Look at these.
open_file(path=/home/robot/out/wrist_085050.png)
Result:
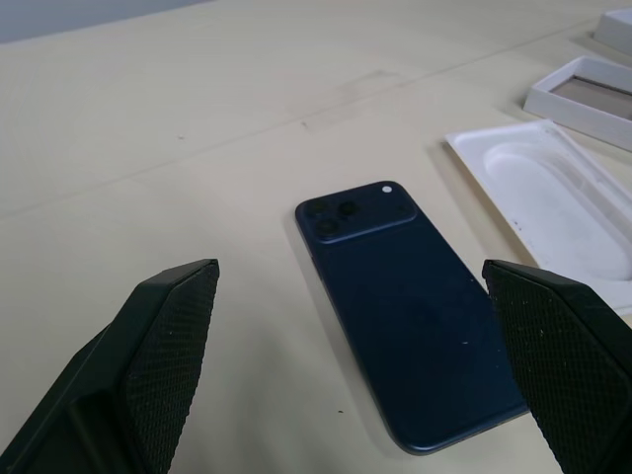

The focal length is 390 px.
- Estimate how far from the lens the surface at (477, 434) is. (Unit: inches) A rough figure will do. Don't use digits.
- Six inches
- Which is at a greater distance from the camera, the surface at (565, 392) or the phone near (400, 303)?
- The phone near (400, 303)
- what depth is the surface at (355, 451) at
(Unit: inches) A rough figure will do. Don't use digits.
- Six inches
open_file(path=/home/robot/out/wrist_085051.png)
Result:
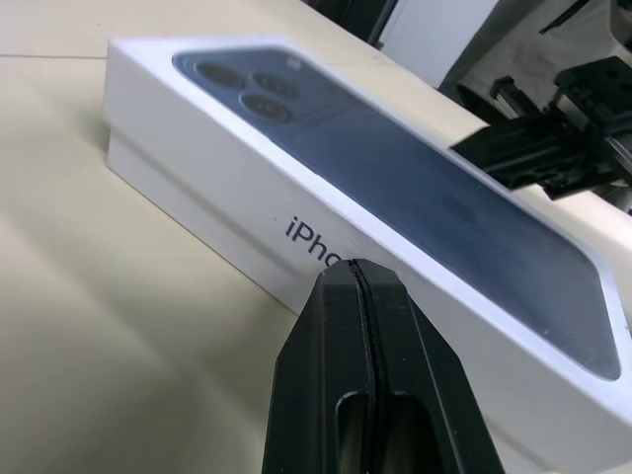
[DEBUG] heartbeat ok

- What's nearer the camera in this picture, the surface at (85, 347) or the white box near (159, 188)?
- The surface at (85, 347)
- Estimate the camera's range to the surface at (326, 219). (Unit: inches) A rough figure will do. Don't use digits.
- Four inches
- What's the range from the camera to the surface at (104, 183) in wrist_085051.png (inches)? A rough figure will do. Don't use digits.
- Five inches
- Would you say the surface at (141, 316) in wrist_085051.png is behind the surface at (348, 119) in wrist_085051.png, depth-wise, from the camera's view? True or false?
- False
